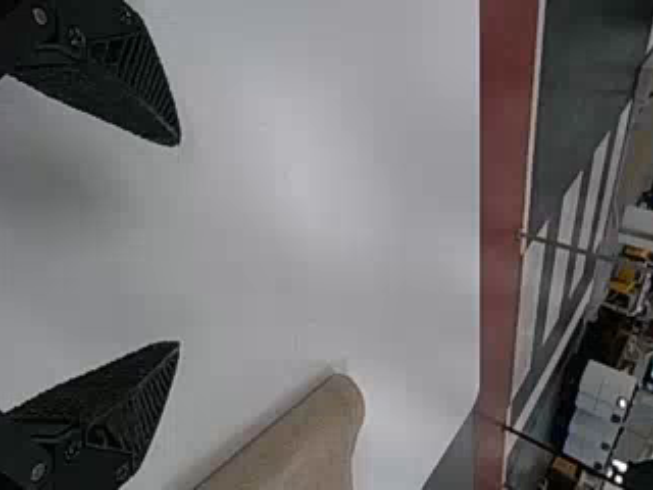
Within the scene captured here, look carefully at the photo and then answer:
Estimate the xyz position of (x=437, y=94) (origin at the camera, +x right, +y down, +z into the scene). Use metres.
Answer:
(0.101, -0.136, 0.395)

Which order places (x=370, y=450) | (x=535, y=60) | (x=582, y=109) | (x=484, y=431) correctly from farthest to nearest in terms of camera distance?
1. (x=484, y=431)
2. (x=582, y=109)
3. (x=535, y=60)
4. (x=370, y=450)

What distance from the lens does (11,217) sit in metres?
0.18

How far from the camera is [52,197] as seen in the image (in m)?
0.19

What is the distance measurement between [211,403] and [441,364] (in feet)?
1.27

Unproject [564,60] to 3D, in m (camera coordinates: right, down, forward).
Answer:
(1.683, -1.308, 3.015)

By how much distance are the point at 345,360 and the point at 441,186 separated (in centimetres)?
20.0

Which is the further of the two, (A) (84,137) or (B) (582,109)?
(B) (582,109)

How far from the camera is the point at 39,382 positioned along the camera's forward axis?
0.21 metres

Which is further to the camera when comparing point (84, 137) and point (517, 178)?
point (517, 178)

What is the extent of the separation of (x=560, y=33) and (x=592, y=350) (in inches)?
249.65

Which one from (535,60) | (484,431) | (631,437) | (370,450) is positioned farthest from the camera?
(631,437)

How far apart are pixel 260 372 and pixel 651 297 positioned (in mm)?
9788

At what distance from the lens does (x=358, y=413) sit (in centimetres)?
37.9

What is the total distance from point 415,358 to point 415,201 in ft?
0.69

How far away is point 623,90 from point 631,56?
353 mm

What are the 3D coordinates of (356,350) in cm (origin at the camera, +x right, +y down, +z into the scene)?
(2.9, 10.0, 42.1)

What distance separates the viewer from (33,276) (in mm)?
198

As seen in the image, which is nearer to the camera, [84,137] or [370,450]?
[84,137]

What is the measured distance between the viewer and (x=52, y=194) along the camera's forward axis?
0.19 m

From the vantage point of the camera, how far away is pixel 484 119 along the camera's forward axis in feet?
7.74

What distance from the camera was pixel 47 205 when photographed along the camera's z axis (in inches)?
7.61

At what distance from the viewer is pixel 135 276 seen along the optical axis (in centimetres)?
23.3
